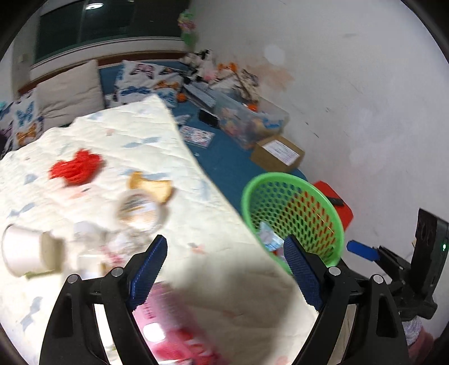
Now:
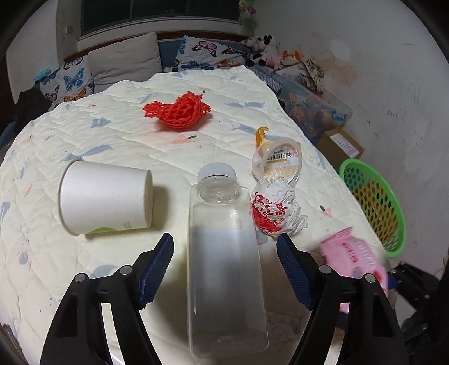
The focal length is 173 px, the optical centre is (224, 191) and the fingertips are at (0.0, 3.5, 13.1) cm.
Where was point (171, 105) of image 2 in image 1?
[67, 164]
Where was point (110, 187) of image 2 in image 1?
[24, 247]
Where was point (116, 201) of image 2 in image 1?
[28, 256]
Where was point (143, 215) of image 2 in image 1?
[41, 264]
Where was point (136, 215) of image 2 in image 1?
[38, 265]
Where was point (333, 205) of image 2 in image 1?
[208, 240]
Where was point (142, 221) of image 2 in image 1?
[43, 268]
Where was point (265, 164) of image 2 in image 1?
[126, 214]
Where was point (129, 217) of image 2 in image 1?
[37, 265]
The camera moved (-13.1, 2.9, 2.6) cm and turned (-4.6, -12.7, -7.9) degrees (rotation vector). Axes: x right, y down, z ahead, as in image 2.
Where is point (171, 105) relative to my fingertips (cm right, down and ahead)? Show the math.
In image 1: (67, 164)
Lens distortion: too large to triangulate
Depth: about 21.4 cm
Right of the camera: about -7.4 cm
Down from the camera: about -12.1 cm
From the fingertips = (right, down, depth) - fingertips = (-7.4, -12.1, 21.4) - (0.0, 3.5, 13.1) = (-7.4, -15.6, 8.3) cm
Between the fingers? no
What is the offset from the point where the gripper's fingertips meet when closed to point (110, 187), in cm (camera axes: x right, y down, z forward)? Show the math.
In image 1: (24, 247)
Lens distortion: too large to triangulate
Depth: about 11.5 cm
Right of the camera: about -9.0 cm
Down from the camera: about -0.2 cm
From the fingertips = (right, down, depth) - fingertips = (-9.0, -0.2, 11.5) - (0.0, 3.5, 13.1) = (-9.0, -3.7, -1.6) cm
Between the fingers? no
